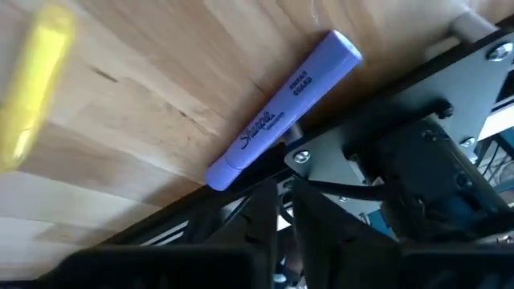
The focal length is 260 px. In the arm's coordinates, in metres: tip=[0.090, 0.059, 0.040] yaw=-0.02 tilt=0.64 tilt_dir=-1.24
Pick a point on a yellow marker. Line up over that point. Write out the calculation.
Yellow marker: pixel (34, 84)
Where the gripper would land: (254, 94)
Error right in the picture: about -0.085 m
Error up in the picture: about 0.035 m
Picture right, in the arm's axes = (cos(yaw), sin(yaw)) = (cos(-0.02), sin(-0.02)) = (1.000, -0.020)
Picture up, in the arm's axes = (-sin(yaw), cos(yaw)) = (0.020, 1.000)
Move = error right * picture right + error up * picture up = -0.085 * (1.000, -0.020) + 0.035 * (0.020, 1.000) = (-0.084, 0.037) m
Target = tip + move = (0.090, 0.059) + (-0.084, 0.037) = (0.006, 0.096) m
Distance to move = sqrt((-0.084)^2 + 0.037^2) = 0.092 m
Already lined up (within 0.02 m)? 0.092 >= 0.02, so no
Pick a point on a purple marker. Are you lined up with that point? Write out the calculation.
Purple marker: pixel (283, 108)
Where the gripper would land: (254, 94)
Error right in the picture: about 0.012 m
Error up in the picture: about 0.001 m
Picture right, in the arm's axes = (cos(yaw), sin(yaw)) = (cos(-0.02), sin(-0.02)) = (1.000, -0.020)
Picture up, in the arm's axes = (-sin(yaw), cos(yaw)) = (0.020, 1.000)
Move = error right * picture right + error up * picture up = 0.012 * (1.000, -0.020) + 0.001 * (0.020, 1.000) = (0.012, 0.001) m
Target = tip + move = (0.090, 0.059) + (0.012, 0.001) = (0.102, 0.060) m
Distance to move = sqrt(0.012^2 + 0.001^2) = 0.012 m
Lined up (within 0.02 m)? 0.012 < 0.02, so yes
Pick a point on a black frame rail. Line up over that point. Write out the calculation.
Black frame rail: pixel (401, 85)
Where the gripper would land: (254, 94)
Error right in the picture: about 0.075 m
Error up in the picture: about 0.006 m
Picture right, in the arm's axes = (cos(yaw), sin(yaw)) = (cos(-0.02), sin(-0.02)) = (1.000, -0.020)
Picture up, in the arm's axes = (-sin(yaw), cos(yaw)) = (0.020, 1.000)
Move = error right * picture right + error up * picture up = 0.075 * (1.000, -0.020) + 0.006 * (0.020, 1.000) = (0.075, 0.005) m
Target = tip + move = (0.090, 0.059) + (0.075, 0.005) = (0.165, 0.064) m
Distance to move = sqrt(0.075^2 + 0.005^2) = 0.075 m
Already lined up (within 0.02 m)? 0.075 >= 0.02, so no
